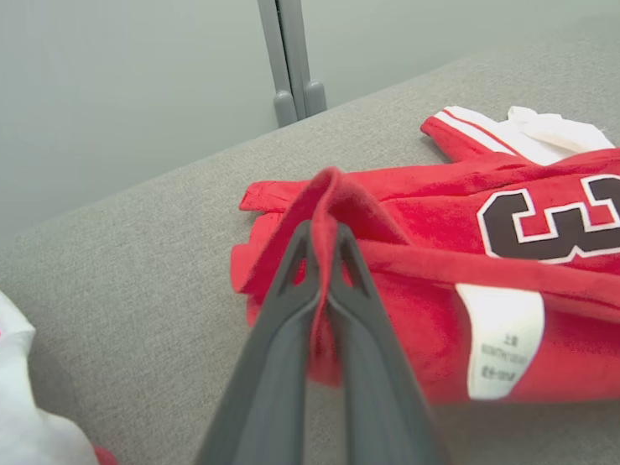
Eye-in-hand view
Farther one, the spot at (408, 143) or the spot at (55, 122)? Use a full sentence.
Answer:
Between the spot at (408, 143) and the spot at (55, 122), the one lying at greater depth is the spot at (55, 122).
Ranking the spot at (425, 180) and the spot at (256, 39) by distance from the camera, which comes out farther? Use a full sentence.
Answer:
Of the spot at (425, 180) and the spot at (256, 39), the one farther from the camera is the spot at (256, 39).
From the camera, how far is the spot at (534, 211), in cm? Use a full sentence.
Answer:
Relative to the camera, the spot at (534, 211) sits at a depth of 21.7cm.
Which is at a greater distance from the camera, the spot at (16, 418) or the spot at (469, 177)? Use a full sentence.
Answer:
Of the spot at (16, 418) and the spot at (469, 177), the one with the larger depth is the spot at (469, 177).
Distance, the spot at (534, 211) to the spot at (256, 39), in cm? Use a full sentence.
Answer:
The segment joining the spot at (534, 211) and the spot at (256, 39) has a length of 60.5cm.
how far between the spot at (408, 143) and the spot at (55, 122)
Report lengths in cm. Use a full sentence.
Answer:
The Euclidean distance from the spot at (408, 143) to the spot at (55, 122) measures 54.4cm.
